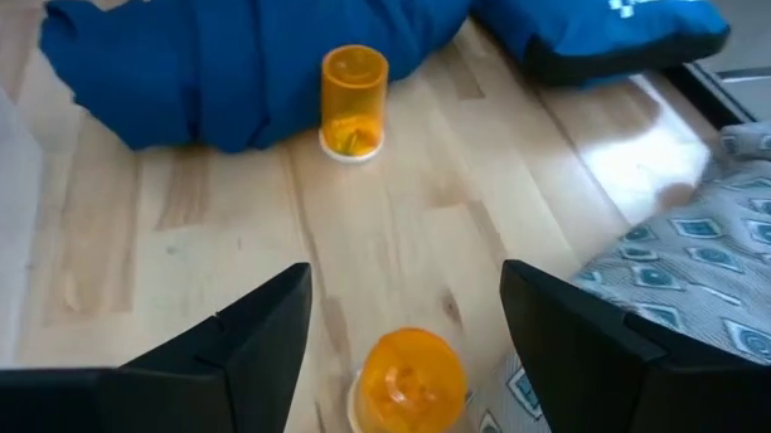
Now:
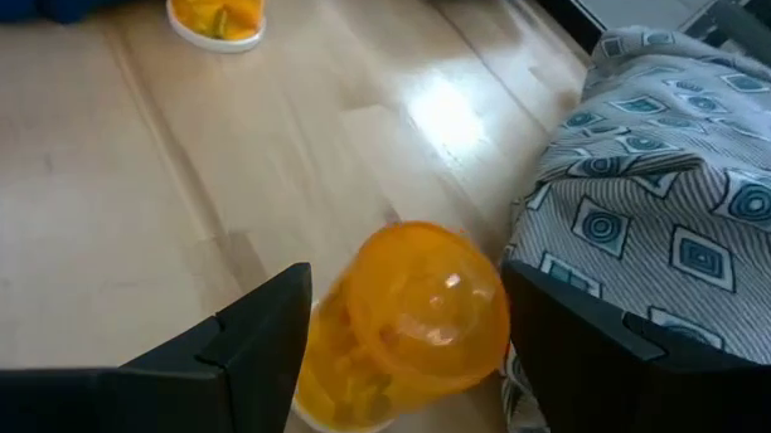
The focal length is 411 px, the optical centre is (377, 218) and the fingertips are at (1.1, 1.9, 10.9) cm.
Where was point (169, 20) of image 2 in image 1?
[320, 144]
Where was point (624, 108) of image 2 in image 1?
[681, 229]
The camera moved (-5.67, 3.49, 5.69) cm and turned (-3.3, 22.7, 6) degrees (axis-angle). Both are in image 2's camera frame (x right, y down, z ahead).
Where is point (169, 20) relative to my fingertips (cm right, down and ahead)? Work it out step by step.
In image 1: (320, 144)
Lens distortion: small
Corrected for the turn = (320, 144) rotated by (3.3, -22.7, -6) degrees = (121, 122)
Shift in y = 122 - 20 = 102 px
Pixels from centre = 122 - 218 = -96 px
Depth = (focal length * move down - pixels from centre * move ahead) / shift = (411 * 3.49 - (-96) * 5.69) / 102 = (1434.39 - (-546.24)) / 102 = 1980.63 / 102 = 19.4 cm
Right of the camera: about -10.0 cm
Down from the camera: about -9.4 cm
Offset = (right, down, depth) - fingertips = (-10.0, -9.4, 19.4) - (1.1, 1.9, 10.9) = (-11.1, -11.3, 8.5) cm
If I closed now, would that point be between the fingertips? no
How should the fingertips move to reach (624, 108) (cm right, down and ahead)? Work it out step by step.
In image 1: (681, 229)
Lens distortion: small
Corrected for the turn = (681, 229) rotated by (3.3, -22.7, -6) degrees = (477, 186)
Shift in x = 477 - 624 = -147 px
Pixels from centre = 477 - 377 = 100 px
Depth = (focal length * move right - pixels from centre * move ahead) / shift = (411 * (-5.67) - 100 * 5.69) / (-147) = (-2330.37 - 569) / (-147) = -2899.37 / (-147) = 19.7 cm
Right of the camera: about 12.0 cm
Down from the camera: about -5.3 cm
Offset = (right, down, depth) - fingertips = (12.0, -5.3, 19.7) - (1.1, 1.9, 10.9) = (10.9, -7.2, 8.8) cm
If I closed now, would that point be between the fingertips? no
